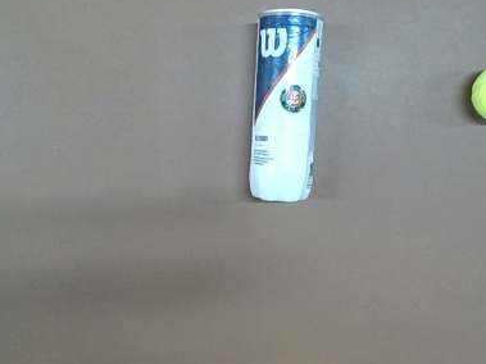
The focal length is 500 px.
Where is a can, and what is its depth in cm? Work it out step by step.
Pixel: (289, 33)
Opposite edges: (279, 200), (291, 9)
Apparent size = sqrt((291 - 279)**2 + (200 - 9)**2) = 191 px
Physical size ~ 20.8 cm
Distance from the camera = focal length * physical size / apparent size = 500 * 20.8 / 191 = 54.5 cm
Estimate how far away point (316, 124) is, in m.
0.573
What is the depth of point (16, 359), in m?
0.670
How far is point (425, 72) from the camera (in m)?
0.608
